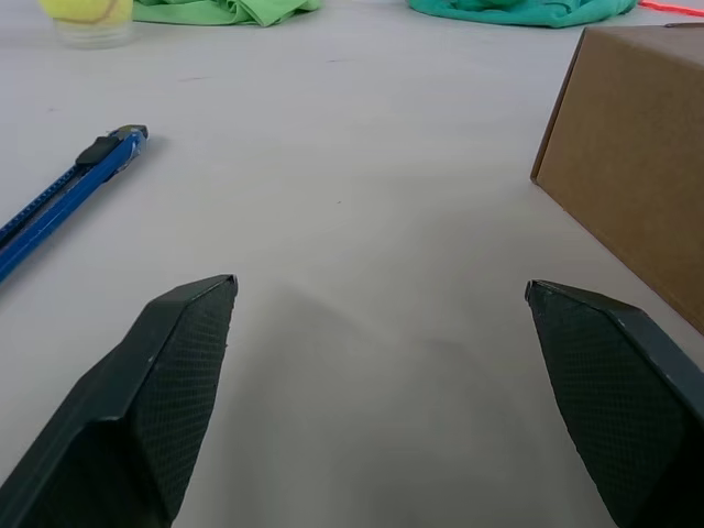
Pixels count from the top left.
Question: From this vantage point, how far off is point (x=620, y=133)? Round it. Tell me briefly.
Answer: I'd estimate 13 cm.

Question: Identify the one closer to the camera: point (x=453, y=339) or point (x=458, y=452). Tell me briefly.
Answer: Point (x=458, y=452) is closer.

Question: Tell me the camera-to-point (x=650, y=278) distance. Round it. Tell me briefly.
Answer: 13 cm from the camera.

